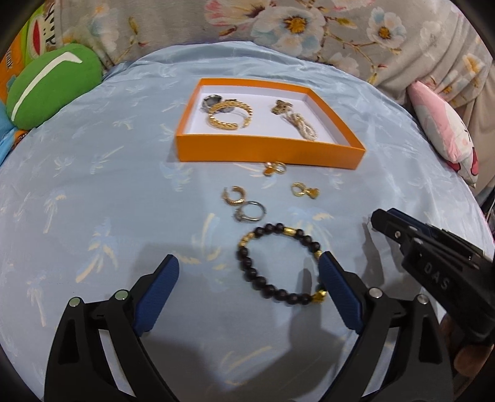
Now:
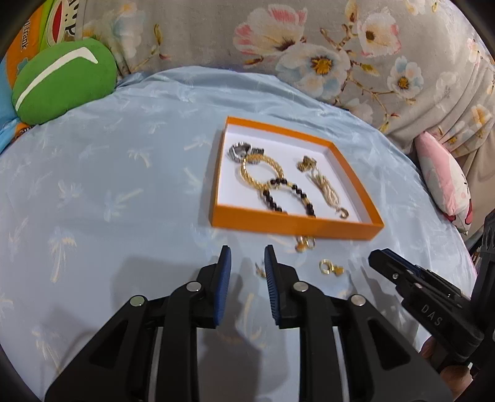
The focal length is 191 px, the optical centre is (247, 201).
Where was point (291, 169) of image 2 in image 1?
[264, 113]
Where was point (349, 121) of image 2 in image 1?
[333, 74]
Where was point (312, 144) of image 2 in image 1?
[288, 92]
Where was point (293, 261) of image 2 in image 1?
[260, 183]
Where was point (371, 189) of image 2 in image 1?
[356, 128]
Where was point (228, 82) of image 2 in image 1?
[205, 54]
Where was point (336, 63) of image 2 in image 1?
[310, 21]
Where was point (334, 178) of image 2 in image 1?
[313, 117]
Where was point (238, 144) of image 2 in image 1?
[209, 96]
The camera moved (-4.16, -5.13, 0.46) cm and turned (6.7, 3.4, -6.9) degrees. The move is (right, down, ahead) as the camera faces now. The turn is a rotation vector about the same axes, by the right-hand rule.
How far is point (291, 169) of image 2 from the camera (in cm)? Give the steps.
In image 1: (264, 113)
Lens distortion: too large to triangulate
Estimated depth ≈ 28.3 cm
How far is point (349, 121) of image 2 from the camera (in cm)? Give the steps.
In image 1: (333, 74)
Lens distortion: too large to triangulate
Estimated depth ≈ 48.9 cm
